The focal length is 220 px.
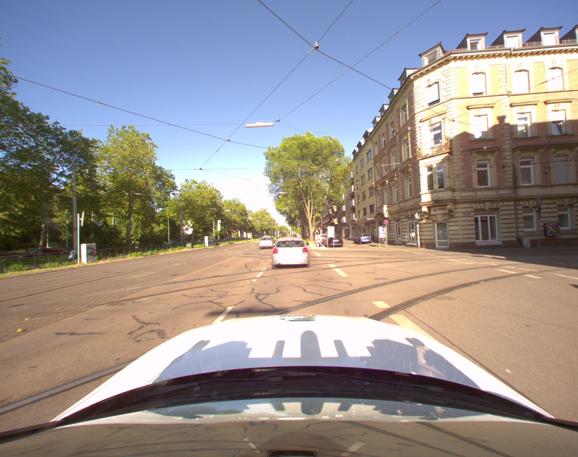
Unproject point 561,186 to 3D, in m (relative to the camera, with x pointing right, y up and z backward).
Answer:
(21.59, 3.25, -17.14)

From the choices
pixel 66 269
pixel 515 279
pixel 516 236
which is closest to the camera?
pixel 515 279

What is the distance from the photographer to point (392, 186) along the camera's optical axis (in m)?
26.1

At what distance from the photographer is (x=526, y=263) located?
9.46 metres

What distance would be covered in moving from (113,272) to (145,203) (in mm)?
32508

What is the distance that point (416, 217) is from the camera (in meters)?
19.4

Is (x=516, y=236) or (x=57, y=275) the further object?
(x=516, y=236)

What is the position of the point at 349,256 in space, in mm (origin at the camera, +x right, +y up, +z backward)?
(4005, -1782, -14546)

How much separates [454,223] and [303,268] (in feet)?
50.2

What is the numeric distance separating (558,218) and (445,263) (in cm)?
1689

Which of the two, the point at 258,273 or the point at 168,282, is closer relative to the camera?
the point at 168,282

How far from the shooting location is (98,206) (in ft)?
90.4

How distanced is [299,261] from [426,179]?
1571 centimetres

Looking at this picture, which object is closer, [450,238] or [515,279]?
[515,279]

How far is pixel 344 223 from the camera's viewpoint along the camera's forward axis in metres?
55.4

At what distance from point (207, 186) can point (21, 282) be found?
51.6 meters

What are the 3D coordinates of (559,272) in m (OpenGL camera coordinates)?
(9.17, -1.45, -7.32)

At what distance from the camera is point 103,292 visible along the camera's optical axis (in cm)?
669

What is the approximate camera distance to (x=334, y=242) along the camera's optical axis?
25.2 metres

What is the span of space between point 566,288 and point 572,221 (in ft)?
64.2

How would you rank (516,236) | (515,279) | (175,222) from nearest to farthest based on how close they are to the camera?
(515,279), (516,236), (175,222)

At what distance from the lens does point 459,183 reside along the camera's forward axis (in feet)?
58.1

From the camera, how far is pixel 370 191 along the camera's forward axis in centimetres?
3476
